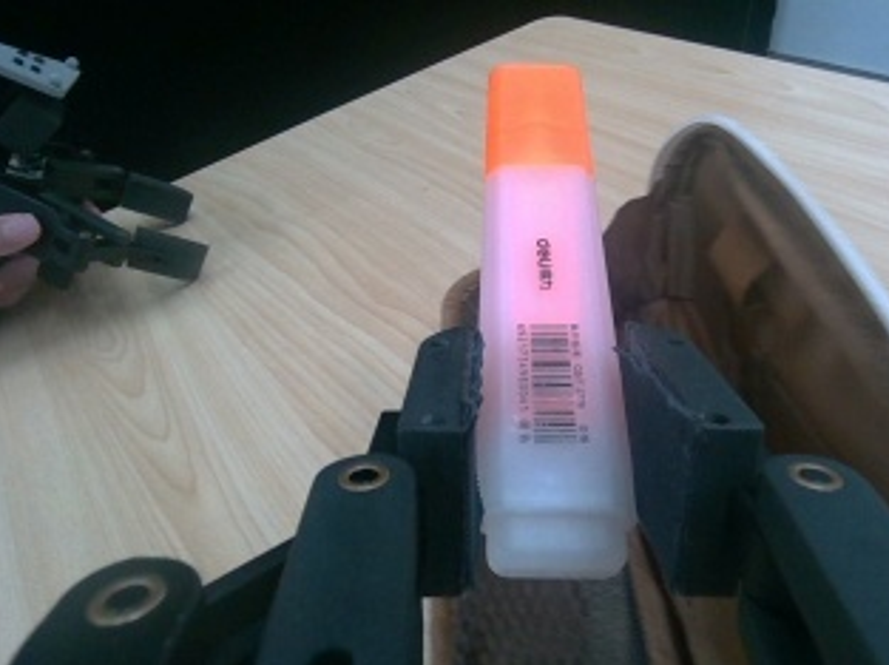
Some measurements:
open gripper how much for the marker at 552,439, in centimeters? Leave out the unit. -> 2.1
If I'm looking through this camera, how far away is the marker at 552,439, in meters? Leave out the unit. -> 0.087
